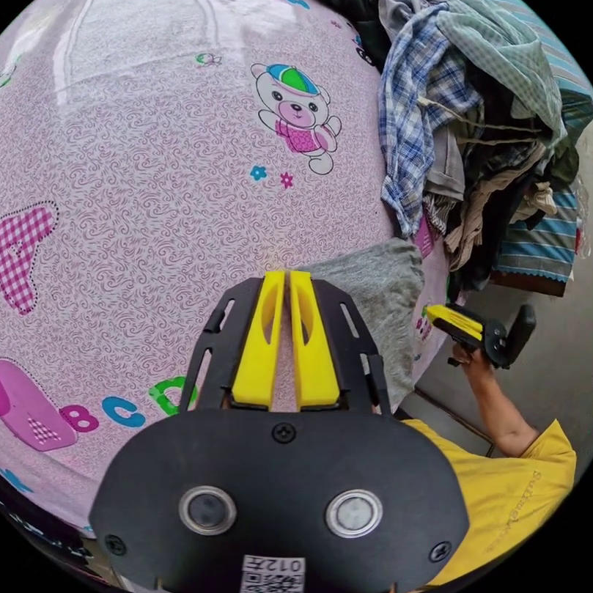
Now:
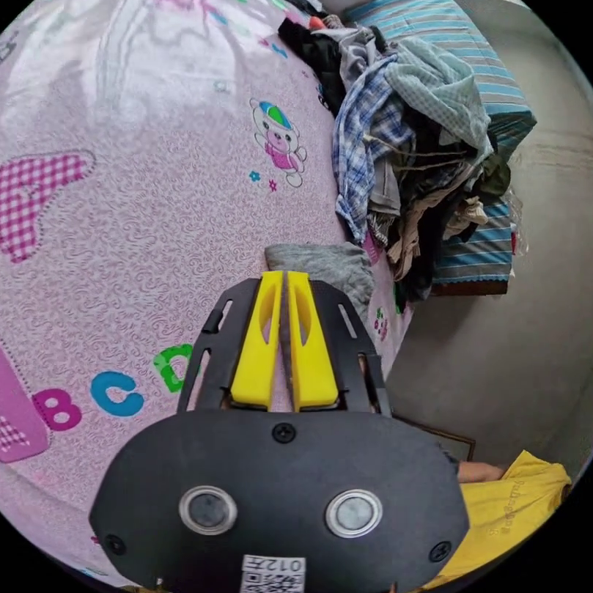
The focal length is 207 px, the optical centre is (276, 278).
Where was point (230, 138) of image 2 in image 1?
[221, 126]
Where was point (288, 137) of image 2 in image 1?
[313, 106]
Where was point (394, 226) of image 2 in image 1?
[455, 210]
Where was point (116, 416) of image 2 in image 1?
[126, 426]
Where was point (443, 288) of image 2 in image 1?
[502, 277]
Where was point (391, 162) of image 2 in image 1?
[454, 132]
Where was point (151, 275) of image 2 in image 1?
[133, 320]
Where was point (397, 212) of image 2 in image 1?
[460, 195]
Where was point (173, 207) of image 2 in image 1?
[150, 239]
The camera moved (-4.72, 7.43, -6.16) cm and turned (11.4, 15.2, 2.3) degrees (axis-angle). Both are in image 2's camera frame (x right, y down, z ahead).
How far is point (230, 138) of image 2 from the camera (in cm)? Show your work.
Same point in image 1: (221, 126)
Lens distortion: too large to triangulate
Depth by eye ≈ 24.4 cm
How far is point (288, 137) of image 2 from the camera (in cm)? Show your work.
Same point in image 1: (313, 106)
Lens distortion: too large to triangulate
Depth by eye ≈ 33.4 cm
